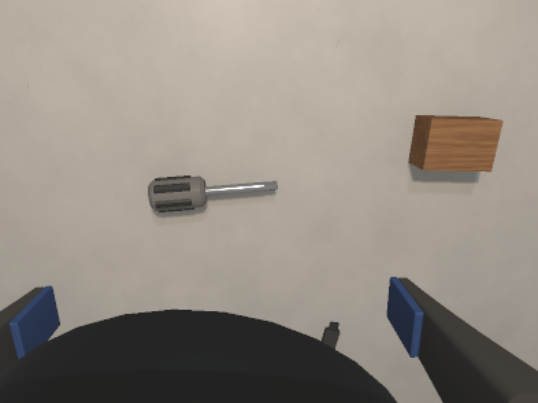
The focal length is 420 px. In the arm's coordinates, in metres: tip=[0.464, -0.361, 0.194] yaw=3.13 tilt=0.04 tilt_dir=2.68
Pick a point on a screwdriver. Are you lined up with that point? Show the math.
Screwdriver: pixel (193, 192)
Where the gripper would land: (229, 162)
Gap right in the picture ≈ -0.027 m
Gap up in the picture ≈ -0.016 m
Picture right, in the arm's axes = (cos(yaw), sin(yaw)) = (cos(3.13), sin(3.13)) = (-1.000, 0.012)
Picture up, in the arm's axes = (-sin(yaw), cos(yaw)) = (-0.012, -1.000)
Move = gap right × picture right + gap up × picture up = -0.027 × (-1.000, 0.012) + (-0.016) × (-0.012, -1.000) = (0.027, 0.016) m
Goal = tip + move = (0.464, -0.361) + (0.027, 0.016) = (0.491, -0.345) m
Distance to move = √(0.027² + 0.016²) = 0.031 m
Lined up (within 0.02 m)? 0.031 ≥ 0.02, so no
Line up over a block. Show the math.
Block: pixel (455, 143)
Where the gripper would land: (229, 162)
Gap right in the picture ≈ 0.158 m
Gap up in the picture ≈ 0.013 m
Picture right, in the arm's axes = (cos(yaw), sin(yaw)) = (cos(3.13), sin(3.13)) = (-1.000, 0.012)
Picture up, in the arm's axes = (-sin(yaw), cos(yaw)) = (-0.012, -1.000)
Move = gap right × picture right + gap up × picture up = 0.158 × (-1.000, 0.012) + 0.013 × (-0.012, -1.000) = (-0.158, -0.011) m
Goal = tip + move = (0.464, -0.361) + (-0.158, -0.011) = (0.306, -0.372) m
Distance to move = √((-0.158)² + (-0.011)²) = 0.158 m
Lined up before the move (within 0.02 m)? 0.158 ≥ 0.02, so no
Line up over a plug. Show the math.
Plug: pixel (331, 335)
Where the gripper would land: (229, 162)
Gap right in the picture ≈ 0.083 m
Gap up in the picture ≈ -0.155 m
Picture right, in the arm's axes = (cos(yaw), sin(yaw)) = (cos(3.13), sin(3.13)) = (-1.000, 0.012)
Picture up, in the arm's axes = (-sin(yaw), cos(yaw)) = (-0.012, -1.000)
Move = gap right × picture right + gap up × picture up = 0.083 × (-1.000, 0.012) + (-0.155) × (-0.012, -1.000) = (-0.081, 0.156) m
Goal = tip + move = (0.464, -0.361) + (-0.081, 0.156) = (0.383, -0.205) m
Distance to move = √((-0.081)² + 0.156²) = 0.176 m
Lined up before the move (within 0.02 m)? 0.176 ≥ 0.02, so no
